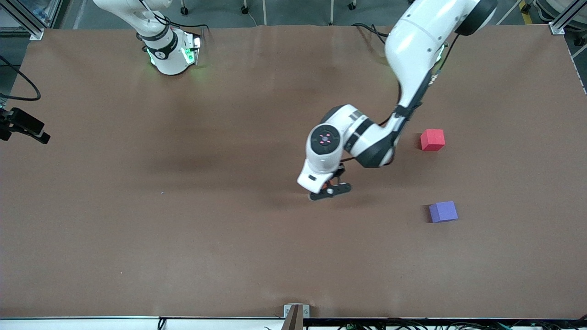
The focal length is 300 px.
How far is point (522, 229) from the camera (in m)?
1.042
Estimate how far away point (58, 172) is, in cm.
114.3
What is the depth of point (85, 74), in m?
1.307
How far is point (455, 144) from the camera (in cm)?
116.2
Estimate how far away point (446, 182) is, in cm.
110.8
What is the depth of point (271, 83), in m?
1.260
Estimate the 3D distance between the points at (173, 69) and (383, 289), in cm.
117.0
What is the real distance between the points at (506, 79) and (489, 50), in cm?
15.9
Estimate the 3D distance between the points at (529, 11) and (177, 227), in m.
3.087
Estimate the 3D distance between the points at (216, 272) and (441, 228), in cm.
78.1
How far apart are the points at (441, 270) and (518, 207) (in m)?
0.372
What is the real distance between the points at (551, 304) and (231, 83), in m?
1.373
